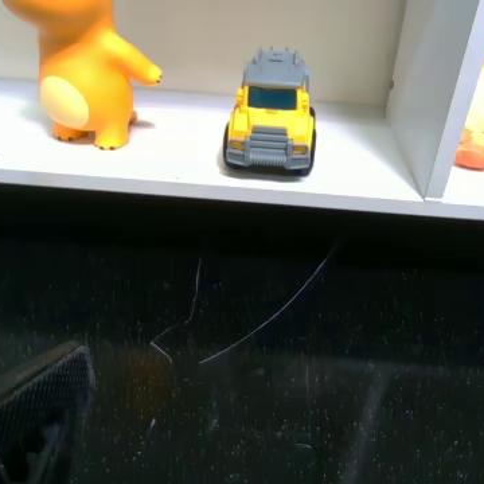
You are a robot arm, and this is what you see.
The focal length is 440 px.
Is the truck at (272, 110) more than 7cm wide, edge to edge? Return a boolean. False
